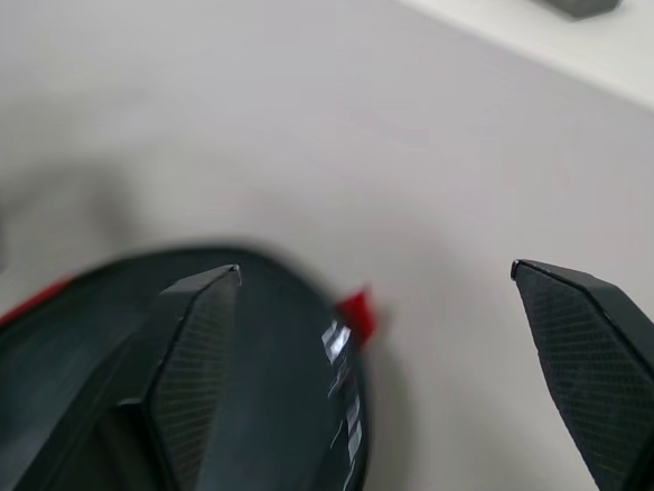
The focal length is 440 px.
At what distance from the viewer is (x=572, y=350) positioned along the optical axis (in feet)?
0.26

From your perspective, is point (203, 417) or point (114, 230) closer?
point (203, 417)

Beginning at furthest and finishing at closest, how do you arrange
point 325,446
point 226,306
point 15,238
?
point 15,238
point 325,446
point 226,306

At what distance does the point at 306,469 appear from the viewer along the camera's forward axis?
159mm

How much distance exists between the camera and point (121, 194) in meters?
0.30

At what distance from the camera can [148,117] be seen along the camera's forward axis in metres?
0.35

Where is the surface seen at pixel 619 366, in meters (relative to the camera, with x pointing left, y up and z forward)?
(-0.045, -0.018, 0.067)

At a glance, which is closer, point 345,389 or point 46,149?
point 345,389

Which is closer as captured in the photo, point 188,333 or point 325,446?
point 188,333

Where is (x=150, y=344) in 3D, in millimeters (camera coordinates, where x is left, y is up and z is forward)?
(27, -15, 68)

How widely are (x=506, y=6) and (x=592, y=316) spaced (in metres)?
0.51

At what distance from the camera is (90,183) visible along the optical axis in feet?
1.00

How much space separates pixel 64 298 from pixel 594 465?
0.730 feet

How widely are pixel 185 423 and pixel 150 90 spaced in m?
0.37

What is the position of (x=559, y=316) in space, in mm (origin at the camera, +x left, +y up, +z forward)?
(-45, -14, 85)

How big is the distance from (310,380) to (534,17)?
471 mm

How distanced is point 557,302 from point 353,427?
0.11 m

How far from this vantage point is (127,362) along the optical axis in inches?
2.58

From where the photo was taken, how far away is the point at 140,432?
61mm

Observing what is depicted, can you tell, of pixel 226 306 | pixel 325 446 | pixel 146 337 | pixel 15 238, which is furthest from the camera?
pixel 15 238

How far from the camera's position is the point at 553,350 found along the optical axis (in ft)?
0.29

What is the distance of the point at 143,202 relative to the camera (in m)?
0.29

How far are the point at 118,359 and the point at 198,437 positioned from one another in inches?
0.79
